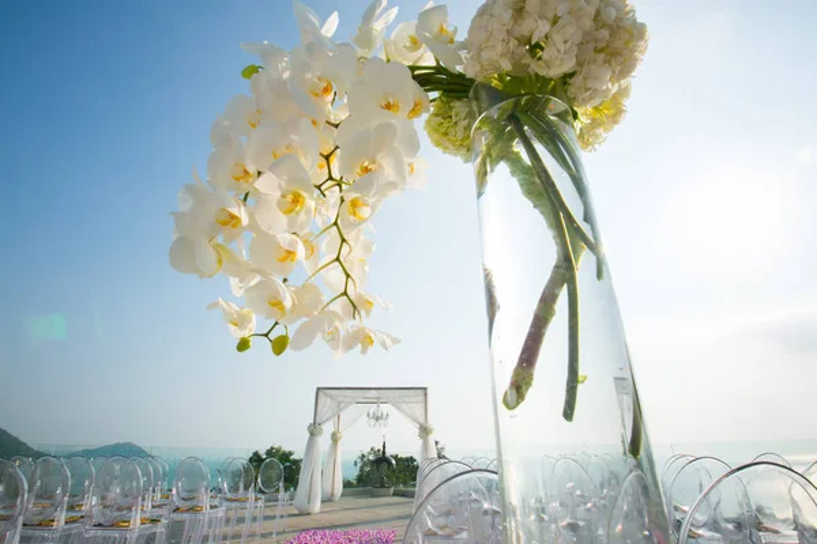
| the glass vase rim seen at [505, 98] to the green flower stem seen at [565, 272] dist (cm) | 21.6 |
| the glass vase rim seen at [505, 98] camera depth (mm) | 550 |
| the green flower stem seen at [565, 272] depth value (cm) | 49.2 |
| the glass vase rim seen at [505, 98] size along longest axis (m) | 0.120 |
